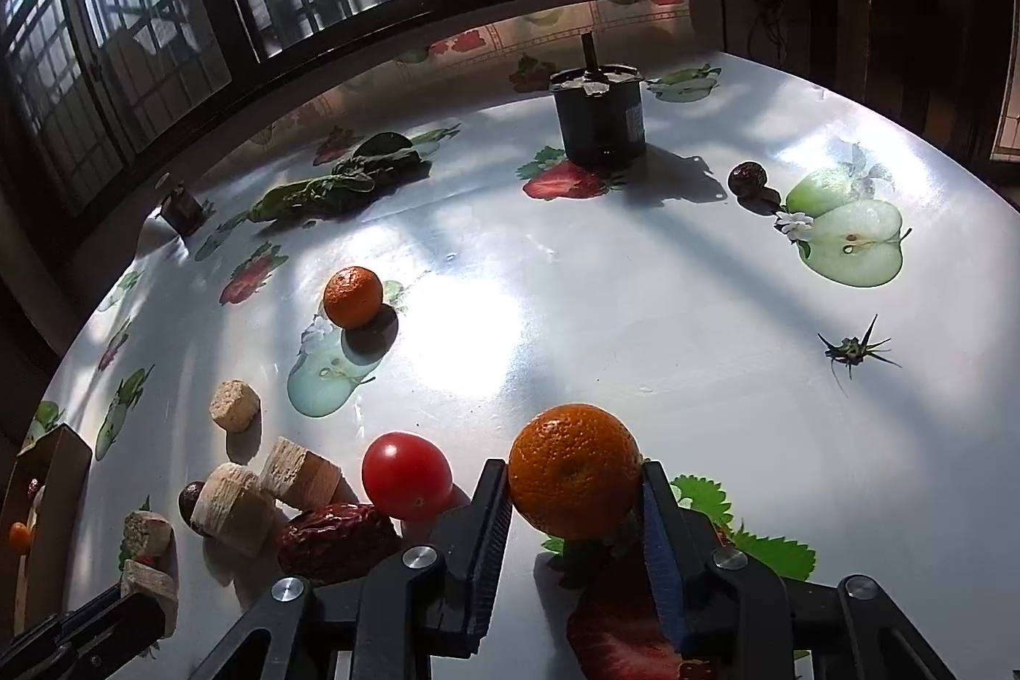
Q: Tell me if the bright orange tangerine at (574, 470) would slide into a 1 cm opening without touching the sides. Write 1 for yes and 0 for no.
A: 0
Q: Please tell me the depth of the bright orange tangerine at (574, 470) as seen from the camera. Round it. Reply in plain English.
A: The depth of the bright orange tangerine at (574, 470) is 10 cm.
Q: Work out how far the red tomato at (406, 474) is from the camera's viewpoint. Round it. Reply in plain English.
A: Seen from the camera, the red tomato at (406, 474) lies at a depth of 13 cm.
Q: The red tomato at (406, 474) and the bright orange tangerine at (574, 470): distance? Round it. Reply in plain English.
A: A straight line from the red tomato at (406, 474) to the bright orange tangerine at (574, 470) would be 6 cm long.
